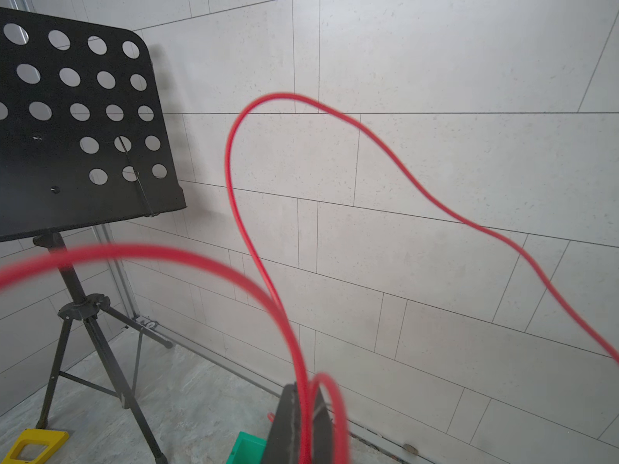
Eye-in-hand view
<question>Depth to the surface at 215,401, please. No need to be exact.</question>
<answer>60 cm</answer>
<question>Does the surface at 477,429 or the surface at 224,368 sit farther from the camera?</question>
<answer>the surface at 224,368</answer>
<question>how far is the surface at 137,291 from the surface at 266,397 in real life
No need to be exact.</question>
<answer>55 cm</answer>
<question>From the camera's point of view, is the surface at 266,397 more than 40 cm away? Reply YES or NO.</question>
<answer>YES</answer>
<question>Can you tell how far the surface at 3,326 is from the camera? No need to be exact.</question>
<answer>60 cm</answer>
<question>Guess how far the surface at 137,291 is from the lens. No need to be exact.</question>
<answer>84 cm</answer>
<question>camera to the surface at 361,232 distance pls
No need to be exact.</question>
<answer>41 cm</answer>
